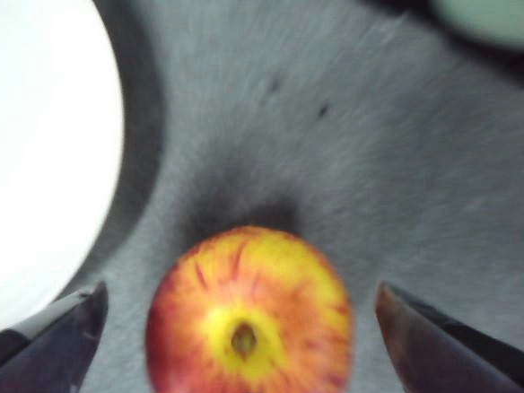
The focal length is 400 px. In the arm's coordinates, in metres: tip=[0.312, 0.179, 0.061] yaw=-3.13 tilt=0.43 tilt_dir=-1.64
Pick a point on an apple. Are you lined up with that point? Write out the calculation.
Apple: at (250, 327)
Going straight down, the gripper lands at: (243, 292)
Gap right in the picture ≈ 0.002 m
Gap up in the picture ≈ -0.008 m
Picture right, in the arm's axes = (cos(yaw), sin(yaw)) = (cos(-3.13), sin(-3.13)) = (-1.000, -0.012)
Picture up, in the arm's axes = (-sin(yaw), cos(yaw)) = (0.012, -1.000)
Move = gap right × picture right + gap up × picture up = 0.002 × (-1.000, -0.012) + (-0.008) × (0.012, -1.000) = (-0.002, 0.008) m
New position = tip + move = (0.312, 0.179) + (-0.002, 0.008) = (0.310, 0.187) m
Length of the move = √((-0.002)² + 0.008²) = 0.008 m
Lined up (within 0.02 m)? 0.008 < 0.02, so yes
